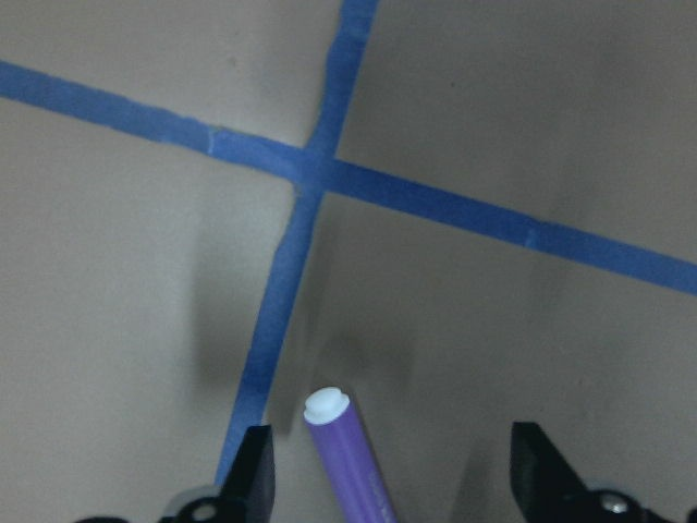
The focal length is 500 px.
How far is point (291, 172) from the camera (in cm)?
15.5
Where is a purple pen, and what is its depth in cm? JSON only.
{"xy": [350, 462], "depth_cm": 16.4}
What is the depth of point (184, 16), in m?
0.15
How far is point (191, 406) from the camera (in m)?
0.17
